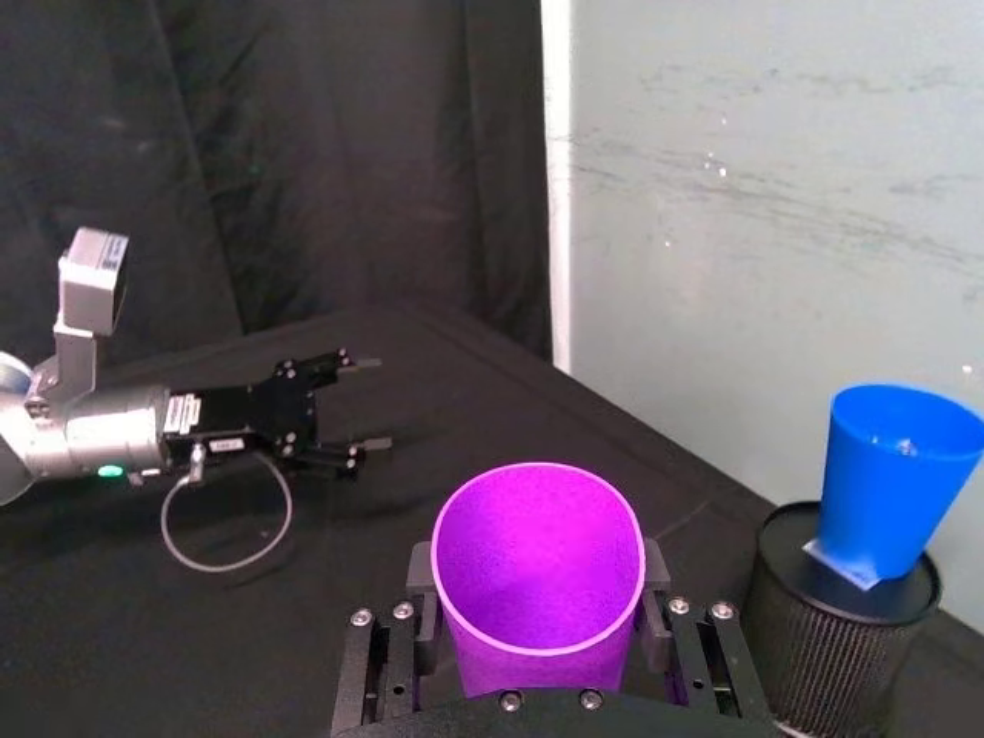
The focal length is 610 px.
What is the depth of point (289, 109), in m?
0.774
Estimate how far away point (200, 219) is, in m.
0.761
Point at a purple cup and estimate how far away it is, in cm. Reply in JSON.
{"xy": [538, 552], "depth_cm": 17.1}
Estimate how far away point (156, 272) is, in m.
0.752
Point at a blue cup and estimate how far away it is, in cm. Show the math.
Location: (877, 423)
Opposite edges: (891, 577), (911, 389)
Apparent span = √((911 − 891)² + (577 − 389)²) = 189 px
Real span ≈ 9.3 cm
Depth = focal length × real span ÷ apparent span = 610 × 9.3 ÷ 189 = 30.0 cm
